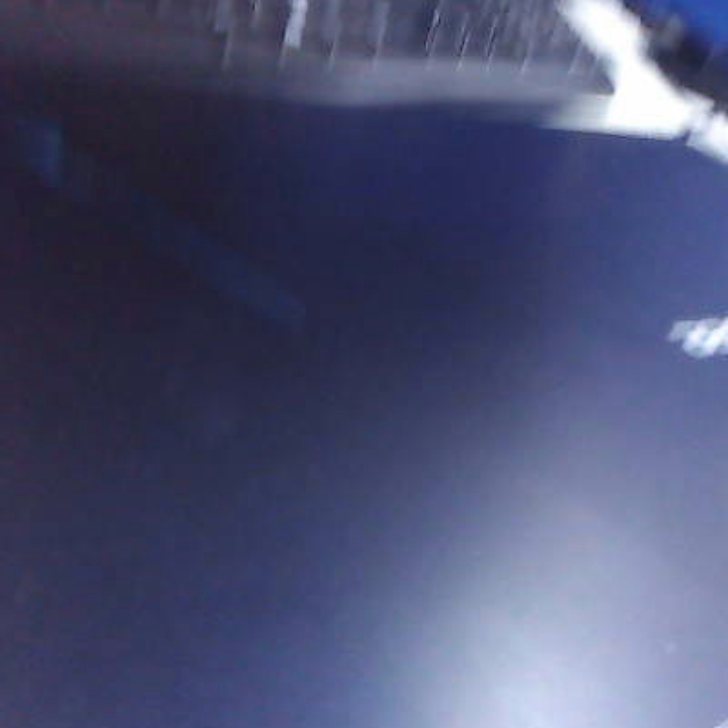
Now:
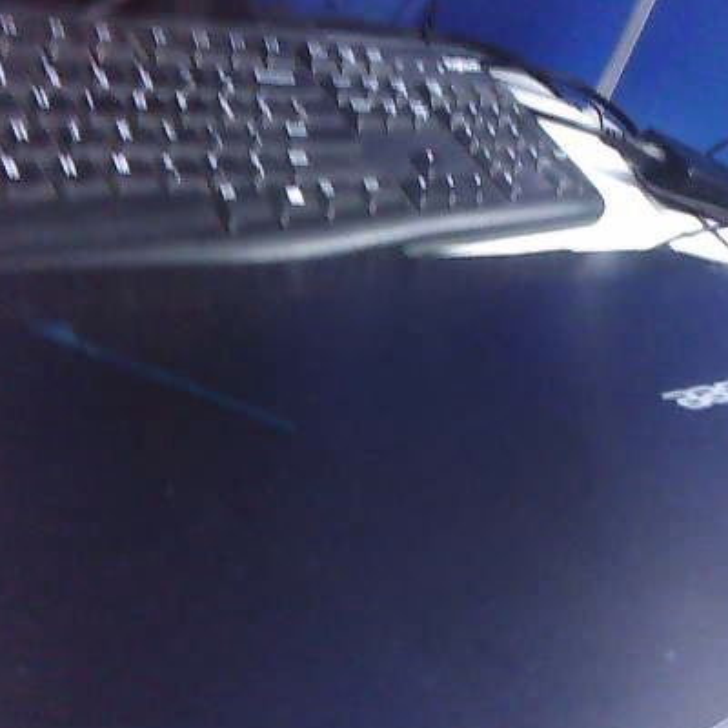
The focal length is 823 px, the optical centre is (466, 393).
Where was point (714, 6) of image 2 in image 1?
out of view
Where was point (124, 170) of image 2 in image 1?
out of view
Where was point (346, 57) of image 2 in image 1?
out of view
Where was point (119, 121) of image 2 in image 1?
out of view
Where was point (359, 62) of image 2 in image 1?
out of view
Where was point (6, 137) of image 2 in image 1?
out of view
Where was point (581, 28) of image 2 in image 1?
out of view
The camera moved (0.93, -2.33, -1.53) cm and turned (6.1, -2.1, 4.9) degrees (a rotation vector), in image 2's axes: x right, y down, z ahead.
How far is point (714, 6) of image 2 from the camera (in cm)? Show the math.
In image 1: out of view, so can't triangulate
Depth ≈ 75.0 cm
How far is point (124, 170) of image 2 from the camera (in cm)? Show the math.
In image 1: out of view, so can't triangulate
Depth ≈ 31.2 cm
